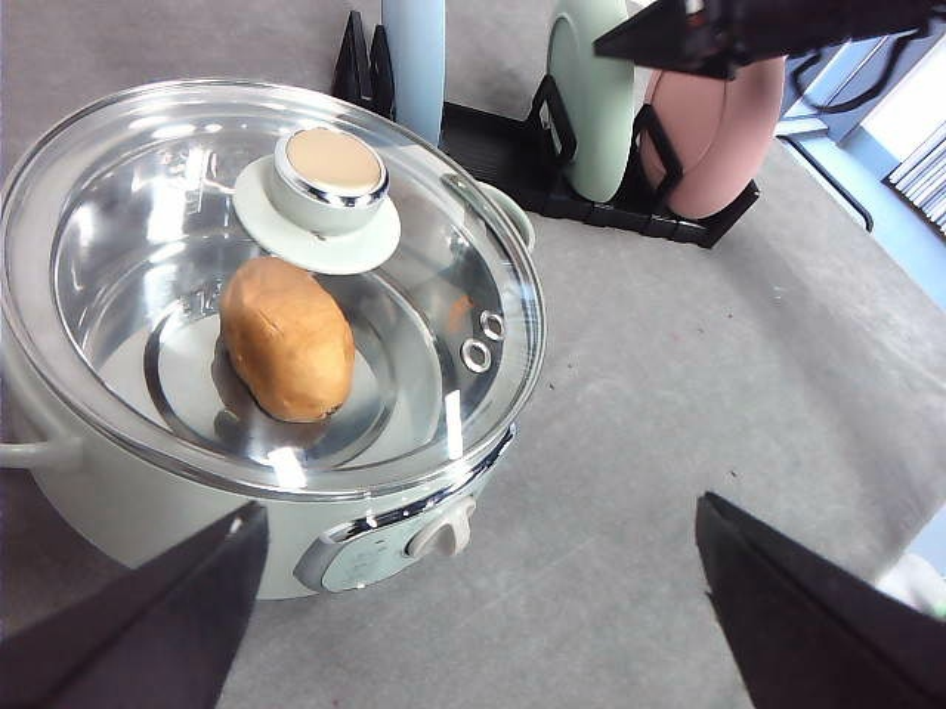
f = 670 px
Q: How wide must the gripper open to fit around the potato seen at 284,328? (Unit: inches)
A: 2.4 inches
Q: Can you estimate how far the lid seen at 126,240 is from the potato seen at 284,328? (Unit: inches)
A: 3.7 inches
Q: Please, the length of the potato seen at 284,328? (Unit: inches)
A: 3.4 inches
